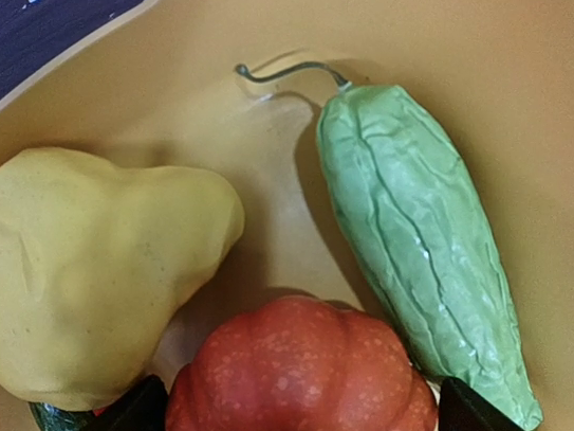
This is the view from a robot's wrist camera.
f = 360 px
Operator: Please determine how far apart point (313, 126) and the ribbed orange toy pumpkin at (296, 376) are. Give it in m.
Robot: approx. 0.082 meters
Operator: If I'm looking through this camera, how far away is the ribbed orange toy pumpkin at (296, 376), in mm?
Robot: approx. 67 millimeters
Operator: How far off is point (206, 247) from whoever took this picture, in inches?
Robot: approx. 3.7 inches
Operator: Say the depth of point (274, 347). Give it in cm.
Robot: approx. 7.1 centimeters
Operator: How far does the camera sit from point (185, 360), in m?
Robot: approx. 0.123 meters
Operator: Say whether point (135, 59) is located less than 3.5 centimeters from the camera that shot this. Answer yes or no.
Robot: no
